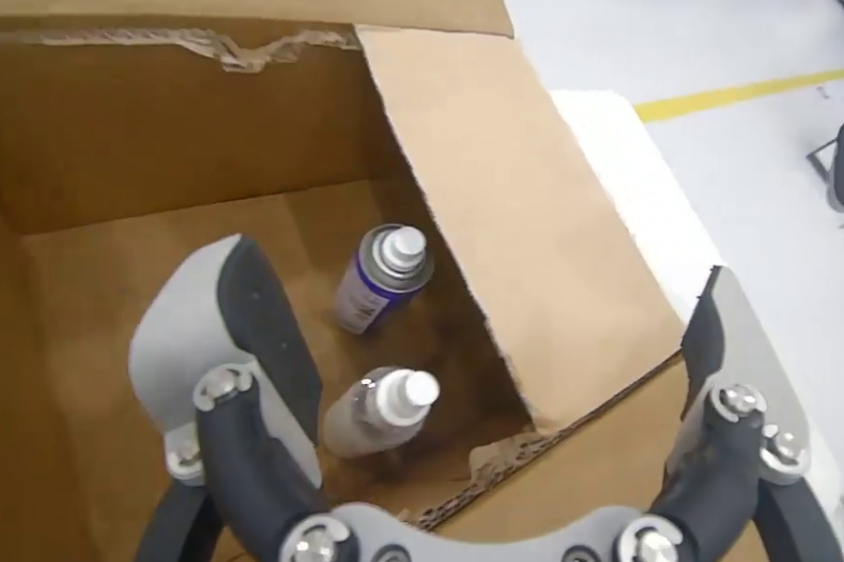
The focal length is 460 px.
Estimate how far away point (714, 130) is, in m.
2.11
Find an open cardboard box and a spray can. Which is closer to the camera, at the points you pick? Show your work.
Open cardboard box: pixel (105, 124), depth ≈ 22.0 cm
Spray can: pixel (387, 275), depth ≈ 25.8 cm
Compare the depths: 22.0 < 25.8
Answer: open cardboard box
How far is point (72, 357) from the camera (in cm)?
24.4
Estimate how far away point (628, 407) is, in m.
0.22
